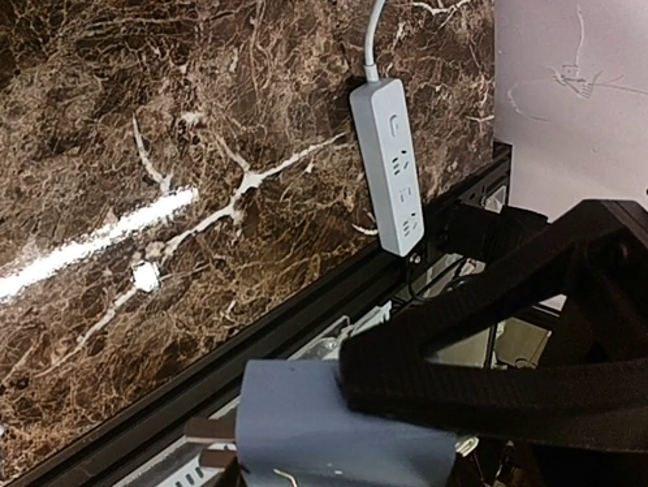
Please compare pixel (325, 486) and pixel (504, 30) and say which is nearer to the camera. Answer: pixel (325, 486)
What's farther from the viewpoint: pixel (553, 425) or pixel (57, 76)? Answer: pixel (57, 76)
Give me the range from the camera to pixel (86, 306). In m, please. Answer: 0.24 metres
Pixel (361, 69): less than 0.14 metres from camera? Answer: no
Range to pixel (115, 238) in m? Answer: 0.25 metres
